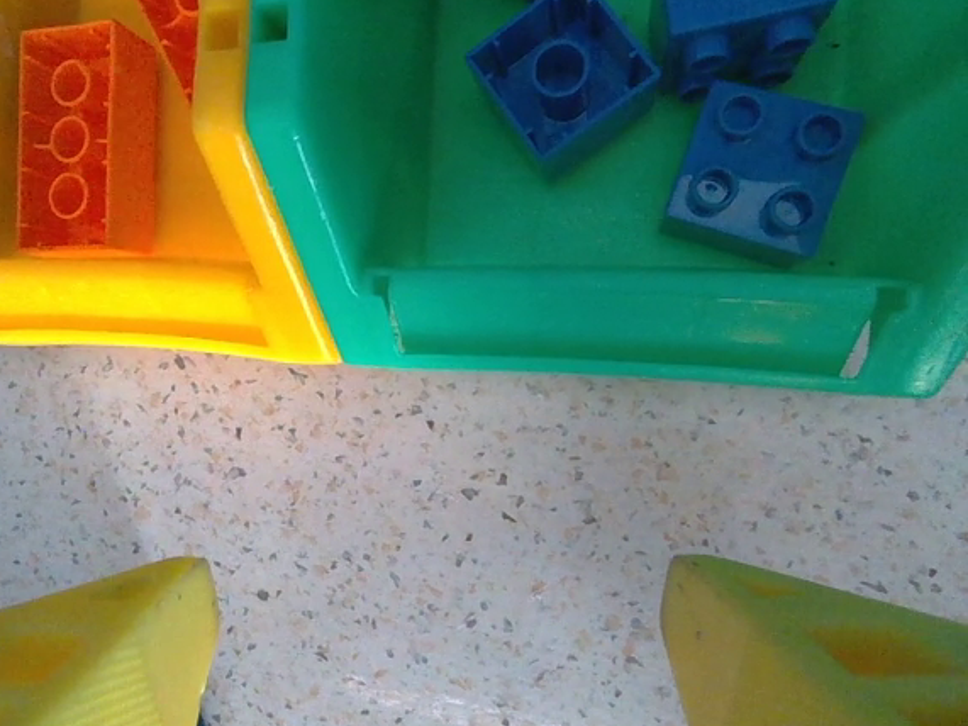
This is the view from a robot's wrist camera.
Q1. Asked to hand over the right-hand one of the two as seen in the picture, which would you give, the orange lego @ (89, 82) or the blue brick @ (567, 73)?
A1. the blue brick

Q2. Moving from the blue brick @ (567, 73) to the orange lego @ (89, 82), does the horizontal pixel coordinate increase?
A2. no

